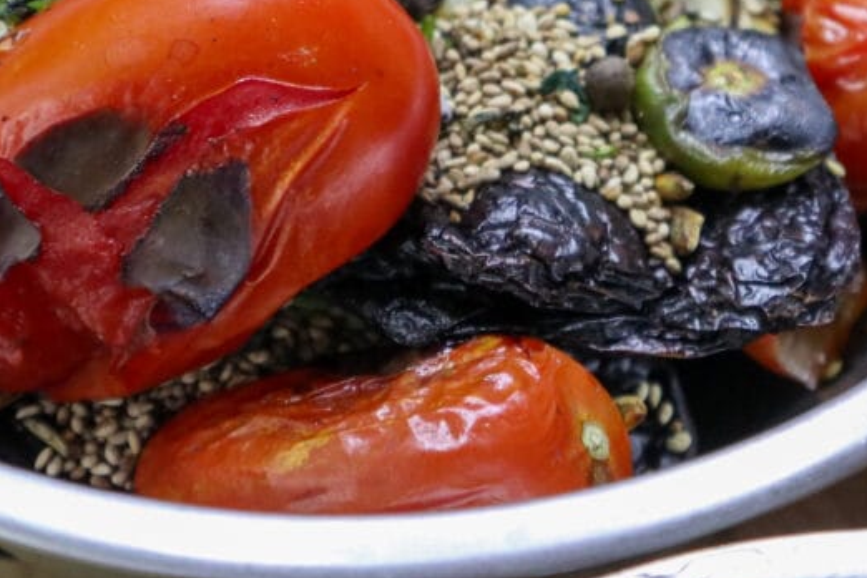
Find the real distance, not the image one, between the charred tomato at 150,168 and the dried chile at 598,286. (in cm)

5.6 centimetres

